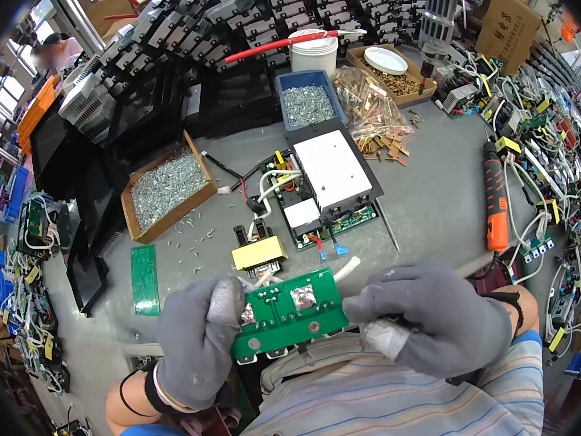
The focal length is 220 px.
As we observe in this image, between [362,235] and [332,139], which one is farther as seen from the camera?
[362,235]

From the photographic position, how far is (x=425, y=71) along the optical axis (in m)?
0.219

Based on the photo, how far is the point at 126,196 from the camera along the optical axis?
13.04 inches

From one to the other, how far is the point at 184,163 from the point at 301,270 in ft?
0.889

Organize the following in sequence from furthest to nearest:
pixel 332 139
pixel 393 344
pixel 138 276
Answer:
pixel 138 276 → pixel 332 139 → pixel 393 344

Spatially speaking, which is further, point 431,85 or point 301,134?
point 431,85

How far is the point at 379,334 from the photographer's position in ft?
0.373

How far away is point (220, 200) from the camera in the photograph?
0.343m

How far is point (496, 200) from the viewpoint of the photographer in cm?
27.3

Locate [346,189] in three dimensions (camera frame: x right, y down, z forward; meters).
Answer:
(0.062, -0.031, 0.238)

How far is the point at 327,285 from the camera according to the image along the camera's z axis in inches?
5.85

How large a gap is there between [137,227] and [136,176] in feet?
0.339

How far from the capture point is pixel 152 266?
1.057 ft

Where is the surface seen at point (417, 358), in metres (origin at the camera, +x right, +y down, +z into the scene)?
(0.068, 0.076, 0.088)

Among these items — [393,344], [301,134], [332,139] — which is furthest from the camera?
[301,134]

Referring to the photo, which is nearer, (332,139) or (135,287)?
(332,139)

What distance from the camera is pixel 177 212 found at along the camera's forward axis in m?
0.322

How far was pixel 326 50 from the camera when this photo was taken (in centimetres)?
32.4

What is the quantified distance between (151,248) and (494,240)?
596 mm

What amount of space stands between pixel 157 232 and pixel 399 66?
22.84 inches

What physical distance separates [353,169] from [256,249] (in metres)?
0.146

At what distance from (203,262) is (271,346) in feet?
0.714

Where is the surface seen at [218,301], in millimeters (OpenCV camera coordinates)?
(-45, 52, 127)
